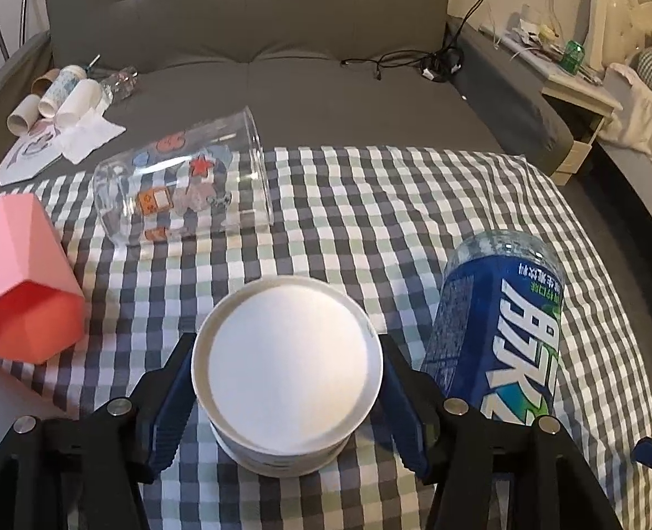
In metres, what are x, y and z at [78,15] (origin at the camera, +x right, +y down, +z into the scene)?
(-0.652, -0.688, 0.553)

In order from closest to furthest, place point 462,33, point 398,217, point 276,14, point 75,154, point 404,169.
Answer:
point 398,217, point 404,169, point 75,154, point 276,14, point 462,33

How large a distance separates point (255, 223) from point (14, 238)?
14.0 cm

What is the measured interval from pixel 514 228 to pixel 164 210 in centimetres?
25.4

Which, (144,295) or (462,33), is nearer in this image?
(144,295)

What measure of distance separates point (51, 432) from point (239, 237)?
0.164 meters

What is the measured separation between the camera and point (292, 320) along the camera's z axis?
0.327 feet

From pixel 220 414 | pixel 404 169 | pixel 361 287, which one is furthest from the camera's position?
pixel 404 169

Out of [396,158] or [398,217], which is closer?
[398,217]

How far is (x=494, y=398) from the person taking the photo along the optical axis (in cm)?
10.5

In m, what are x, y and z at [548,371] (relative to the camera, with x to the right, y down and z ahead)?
(0.091, 0.043, 0.112)

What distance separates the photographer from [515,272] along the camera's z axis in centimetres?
13.6

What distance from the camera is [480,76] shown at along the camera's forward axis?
29.17 inches

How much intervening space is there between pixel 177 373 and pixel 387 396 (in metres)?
0.060

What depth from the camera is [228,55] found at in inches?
30.34

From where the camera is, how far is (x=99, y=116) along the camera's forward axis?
588 mm

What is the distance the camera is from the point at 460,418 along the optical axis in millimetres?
74

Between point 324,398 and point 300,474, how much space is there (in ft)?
0.230

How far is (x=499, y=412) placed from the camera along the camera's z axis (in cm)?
10.1

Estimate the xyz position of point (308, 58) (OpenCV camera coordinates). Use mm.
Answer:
(-34, -557, 803)

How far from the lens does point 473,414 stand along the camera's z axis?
0.245 ft

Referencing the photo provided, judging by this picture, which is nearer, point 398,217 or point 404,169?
point 398,217

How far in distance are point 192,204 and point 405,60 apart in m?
0.942
